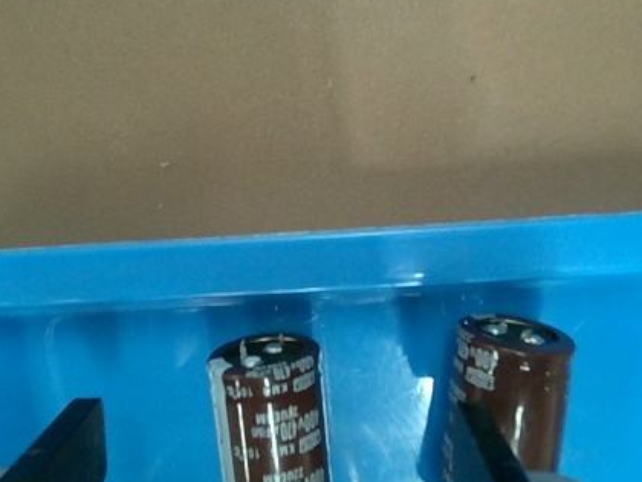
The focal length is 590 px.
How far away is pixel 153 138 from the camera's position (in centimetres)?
16.8

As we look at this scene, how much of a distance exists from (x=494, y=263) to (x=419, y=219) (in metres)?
0.04

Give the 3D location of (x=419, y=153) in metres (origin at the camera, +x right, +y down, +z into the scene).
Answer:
(0.028, -0.025, 0.167)

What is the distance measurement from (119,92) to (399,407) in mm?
123

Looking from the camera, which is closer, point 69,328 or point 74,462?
point 74,462

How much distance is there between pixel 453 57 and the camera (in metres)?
0.16

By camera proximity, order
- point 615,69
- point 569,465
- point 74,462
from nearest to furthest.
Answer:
point 74,462, point 615,69, point 569,465

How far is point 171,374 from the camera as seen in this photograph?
180 mm

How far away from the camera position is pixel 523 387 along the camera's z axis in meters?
0.15

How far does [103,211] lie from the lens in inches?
6.78

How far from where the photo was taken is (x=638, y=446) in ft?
0.59

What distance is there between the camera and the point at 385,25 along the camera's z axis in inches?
6.31

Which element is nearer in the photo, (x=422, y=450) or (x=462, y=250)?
(x=462, y=250)

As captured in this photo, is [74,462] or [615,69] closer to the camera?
[74,462]

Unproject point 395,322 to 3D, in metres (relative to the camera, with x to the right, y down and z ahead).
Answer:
(0.022, 0.023, 0.175)

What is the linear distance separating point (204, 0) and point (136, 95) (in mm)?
33

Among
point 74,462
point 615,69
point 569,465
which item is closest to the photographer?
point 74,462

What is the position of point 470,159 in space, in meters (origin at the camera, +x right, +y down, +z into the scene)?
(0.042, -0.023, 0.167)

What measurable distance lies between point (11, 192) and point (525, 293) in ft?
0.50

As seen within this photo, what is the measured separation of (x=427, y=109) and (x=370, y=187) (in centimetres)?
2.7

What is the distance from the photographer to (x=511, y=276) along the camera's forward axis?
0.14 metres

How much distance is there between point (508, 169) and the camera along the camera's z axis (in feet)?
0.55

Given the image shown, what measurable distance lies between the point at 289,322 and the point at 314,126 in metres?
0.06
